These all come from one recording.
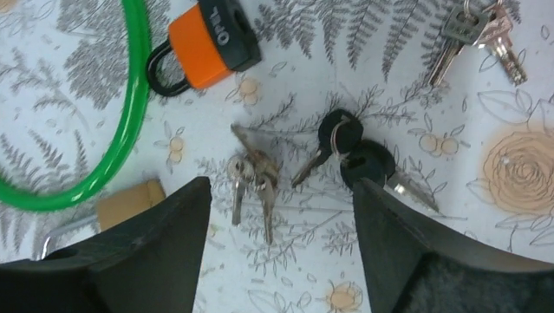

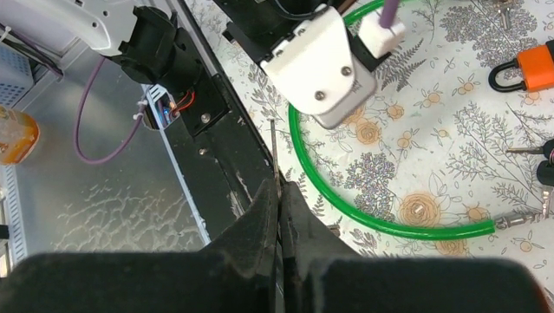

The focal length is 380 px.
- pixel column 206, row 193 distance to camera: 20.3 inches
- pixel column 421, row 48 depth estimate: 17.0 inches
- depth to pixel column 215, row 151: 20.8 inches
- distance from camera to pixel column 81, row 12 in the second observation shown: 15.9 inches
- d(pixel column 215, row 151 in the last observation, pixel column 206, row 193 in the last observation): 2.4 inches
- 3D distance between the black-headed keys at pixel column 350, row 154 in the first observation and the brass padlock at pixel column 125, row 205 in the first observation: 5.6 inches
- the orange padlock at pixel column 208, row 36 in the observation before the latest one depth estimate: 7.9 inches
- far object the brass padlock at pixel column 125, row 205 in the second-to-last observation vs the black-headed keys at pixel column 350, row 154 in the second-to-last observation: the brass padlock
